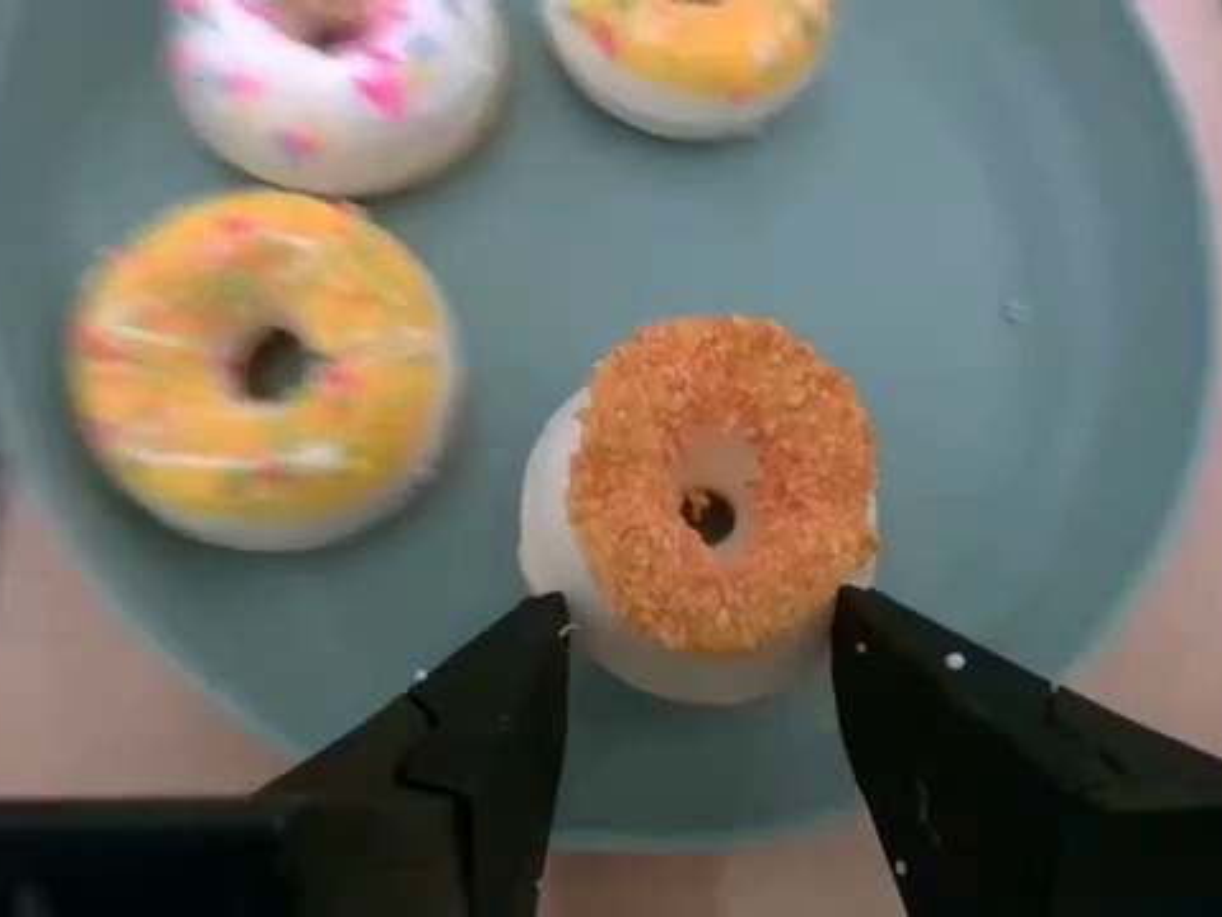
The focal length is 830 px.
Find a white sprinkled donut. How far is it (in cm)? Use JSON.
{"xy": [342, 105], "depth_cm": 12.1}
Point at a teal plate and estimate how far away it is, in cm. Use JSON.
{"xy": [953, 217], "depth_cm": 14.9}
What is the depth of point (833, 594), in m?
0.10
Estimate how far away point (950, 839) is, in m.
0.07
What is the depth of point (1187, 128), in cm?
15.2
